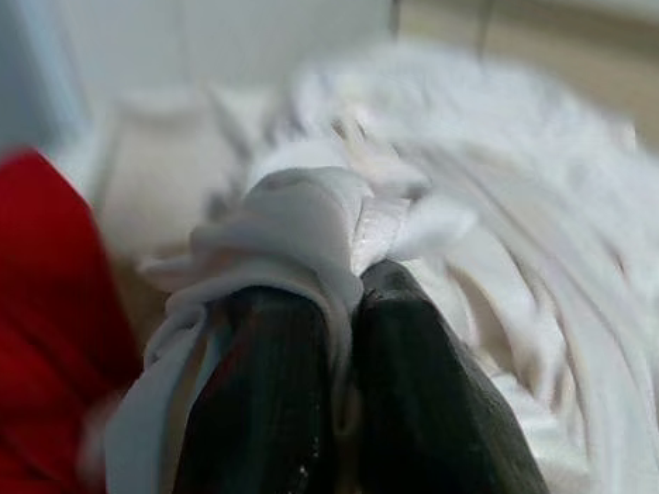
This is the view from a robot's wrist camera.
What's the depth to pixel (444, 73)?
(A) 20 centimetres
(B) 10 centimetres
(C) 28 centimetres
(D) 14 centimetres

C

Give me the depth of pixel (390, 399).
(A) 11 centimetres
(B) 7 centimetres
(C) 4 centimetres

B

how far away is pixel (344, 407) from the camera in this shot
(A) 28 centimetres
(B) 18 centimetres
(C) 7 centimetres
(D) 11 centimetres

C

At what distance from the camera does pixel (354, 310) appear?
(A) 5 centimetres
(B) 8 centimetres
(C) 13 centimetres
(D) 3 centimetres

B

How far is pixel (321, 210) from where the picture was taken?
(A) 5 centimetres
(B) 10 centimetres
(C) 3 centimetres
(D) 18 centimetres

B

